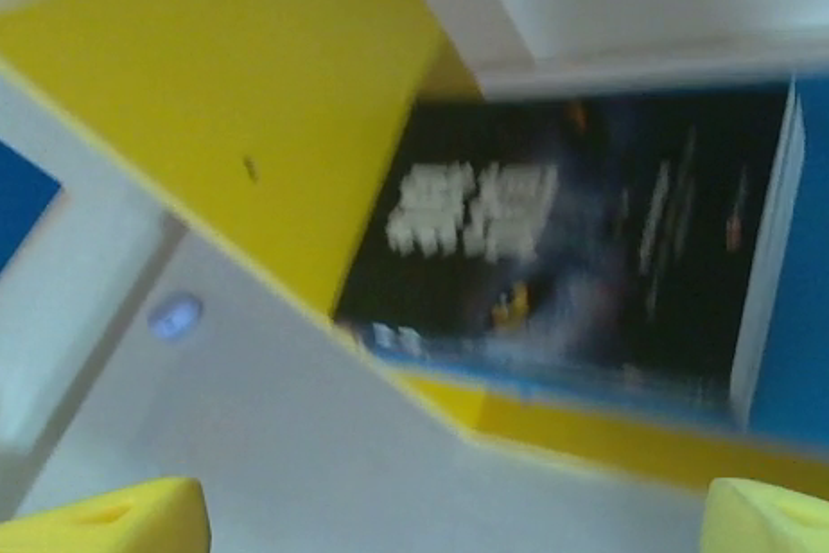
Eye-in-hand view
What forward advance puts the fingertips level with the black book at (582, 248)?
Approximately 8.6 inches.
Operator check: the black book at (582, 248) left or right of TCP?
Right, that's it.
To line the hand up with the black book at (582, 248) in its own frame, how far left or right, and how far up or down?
Move 2.3 inches right and 2.6 inches down.
